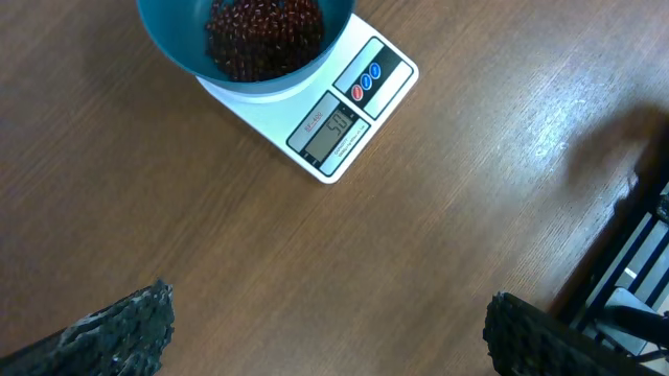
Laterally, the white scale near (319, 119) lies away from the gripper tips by 1.5 centimeters left.
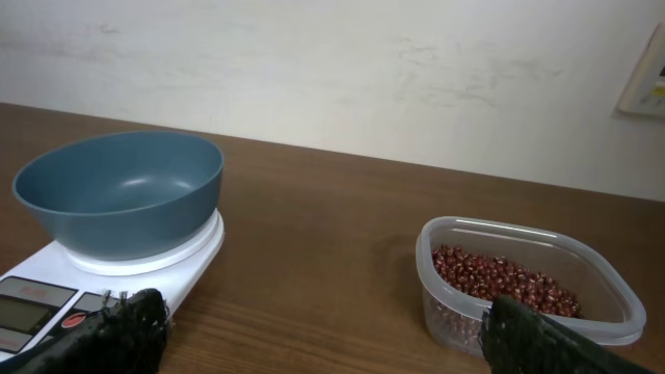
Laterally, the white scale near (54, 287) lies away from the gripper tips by 23.3 centimeters left.
